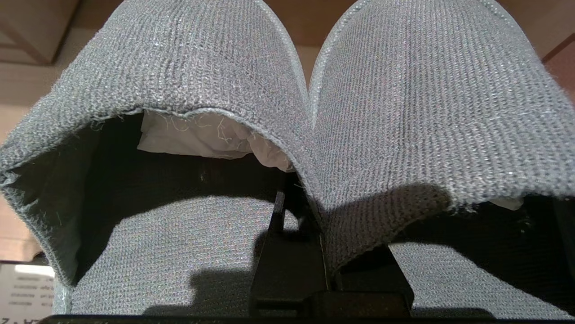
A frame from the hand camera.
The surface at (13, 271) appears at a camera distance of 37.3 cm.
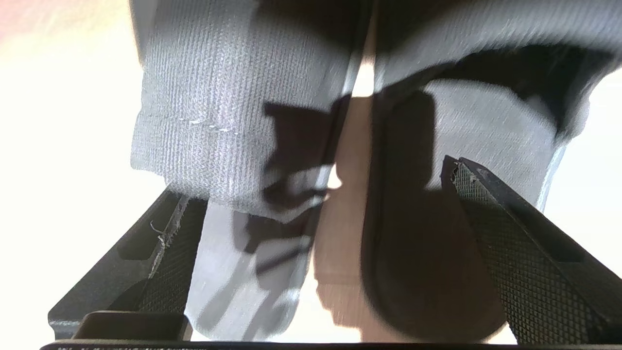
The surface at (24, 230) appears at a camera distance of 20.8 cm.
